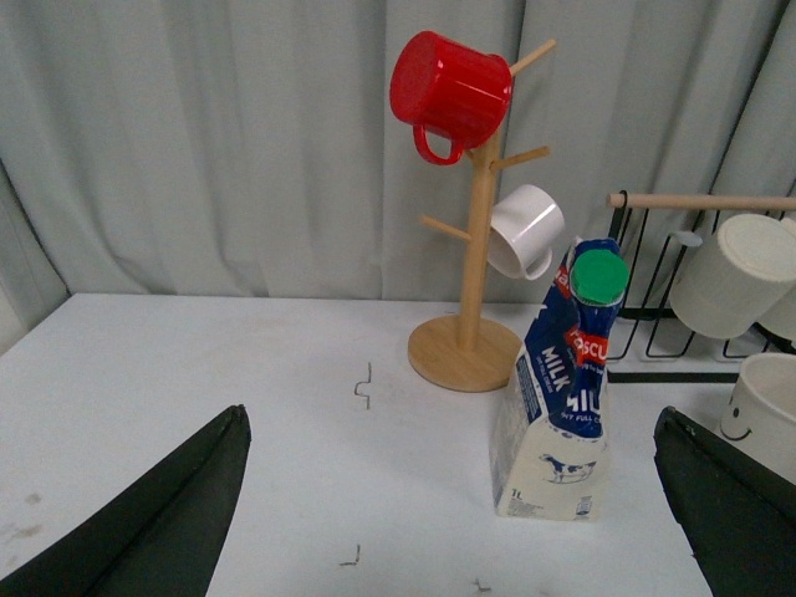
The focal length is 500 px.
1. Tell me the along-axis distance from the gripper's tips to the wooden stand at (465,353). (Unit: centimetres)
Around 35.1 centimetres forward.
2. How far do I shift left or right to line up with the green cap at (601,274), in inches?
Maybe 4.1 inches right.
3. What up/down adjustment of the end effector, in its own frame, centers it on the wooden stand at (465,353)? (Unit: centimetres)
Go 23.5 centimetres down.
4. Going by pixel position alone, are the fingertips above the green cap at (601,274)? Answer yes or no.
No.
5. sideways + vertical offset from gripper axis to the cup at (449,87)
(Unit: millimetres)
Go 28 millimetres right and 29 millimetres up.
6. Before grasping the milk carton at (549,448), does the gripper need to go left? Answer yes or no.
No.
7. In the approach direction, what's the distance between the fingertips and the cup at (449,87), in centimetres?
The cup at (449,87) is 30.2 centimetres ahead.
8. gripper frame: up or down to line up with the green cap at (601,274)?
Go down.
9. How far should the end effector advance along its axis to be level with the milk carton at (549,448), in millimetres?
Close to 149 millimetres.
